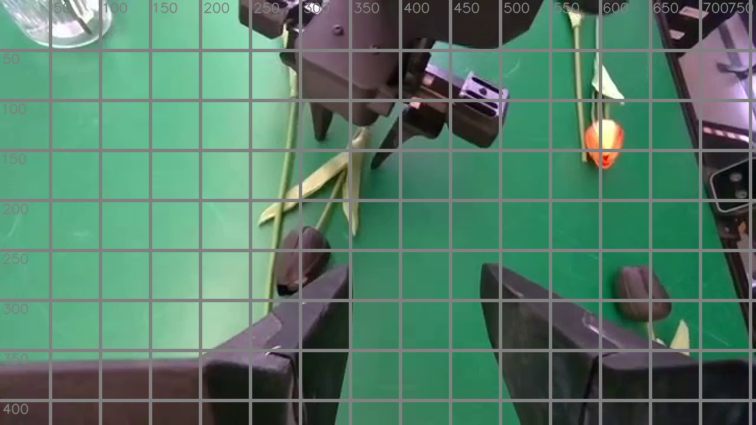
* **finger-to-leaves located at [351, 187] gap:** 20 cm
